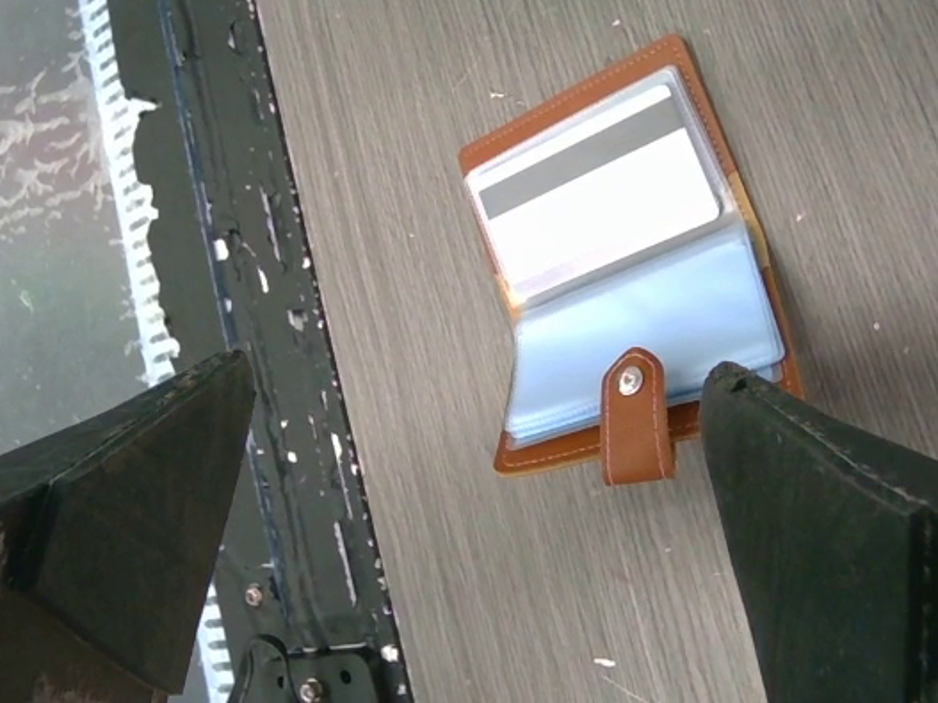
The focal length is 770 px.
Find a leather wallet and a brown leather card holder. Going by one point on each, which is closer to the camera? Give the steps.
Leather wallet: at (604, 182), depth ≈ 29.1 cm
Brown leather card holder: at (639, 431), depth ≈ 22.9 cm
Depths: 22.9 < 29.1
Closer: brown leather card holder
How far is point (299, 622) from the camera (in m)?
0.369
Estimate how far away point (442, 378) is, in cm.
33.7
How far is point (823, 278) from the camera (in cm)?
26.5
